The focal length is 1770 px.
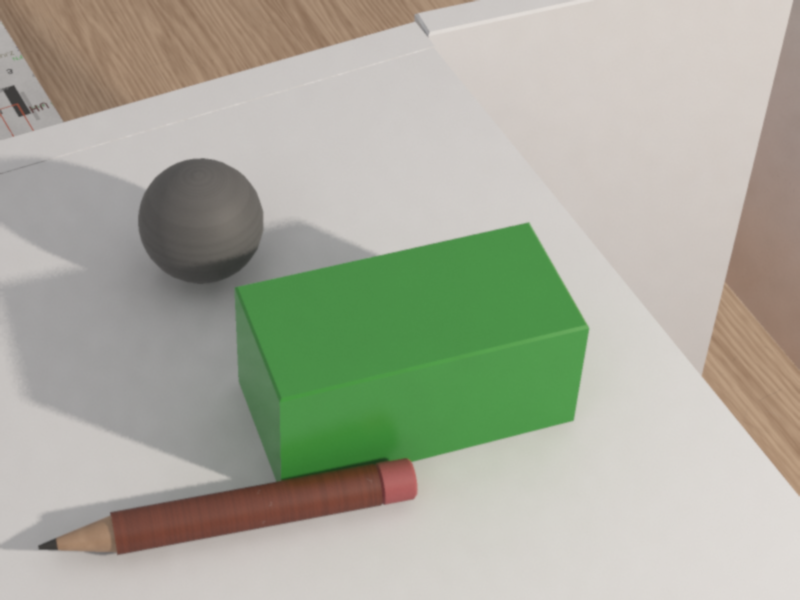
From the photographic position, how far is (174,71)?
1302mm

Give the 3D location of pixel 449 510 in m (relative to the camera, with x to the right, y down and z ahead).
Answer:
(0.014, 0.061, 0.514)

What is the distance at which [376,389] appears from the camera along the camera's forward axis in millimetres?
494

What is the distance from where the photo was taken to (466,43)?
0.677 metres

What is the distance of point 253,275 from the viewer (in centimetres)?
57.6

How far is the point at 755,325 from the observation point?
45.16 inches

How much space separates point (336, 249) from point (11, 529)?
146 millimetres

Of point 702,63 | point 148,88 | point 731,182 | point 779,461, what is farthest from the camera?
point 148,88

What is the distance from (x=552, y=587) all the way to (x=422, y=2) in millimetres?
928

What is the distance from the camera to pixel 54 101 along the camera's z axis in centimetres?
127.4

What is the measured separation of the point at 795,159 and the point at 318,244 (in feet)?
2.432

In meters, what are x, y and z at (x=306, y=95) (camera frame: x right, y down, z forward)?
(-0.034, -0.074, 0.639)

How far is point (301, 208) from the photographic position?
59.8cm

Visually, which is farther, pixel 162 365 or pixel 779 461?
pixel 779 461

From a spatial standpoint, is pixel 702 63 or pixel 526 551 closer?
pixel 526 551

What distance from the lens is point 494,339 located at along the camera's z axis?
1.646 feet

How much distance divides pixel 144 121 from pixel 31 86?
22.0 centimetres
